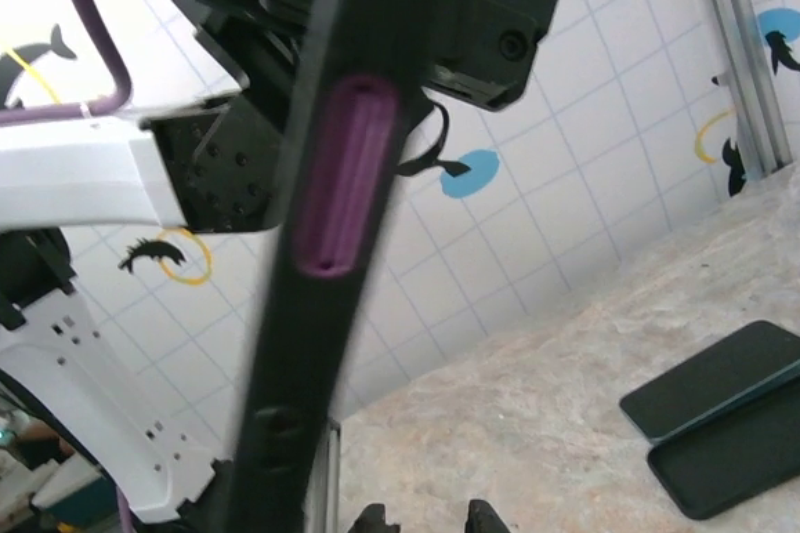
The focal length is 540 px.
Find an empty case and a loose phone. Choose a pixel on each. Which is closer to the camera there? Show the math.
Empty case: at (763, 442), depth ≈ 37.6 cm
Loose phone: at (721, 380), depth ≈ 43.6 cm
Compare the depths: 37.6 < 43.6
Closer to the camera: empty case
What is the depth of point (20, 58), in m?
0.611
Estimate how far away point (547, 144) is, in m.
0.713
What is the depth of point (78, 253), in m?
0.692
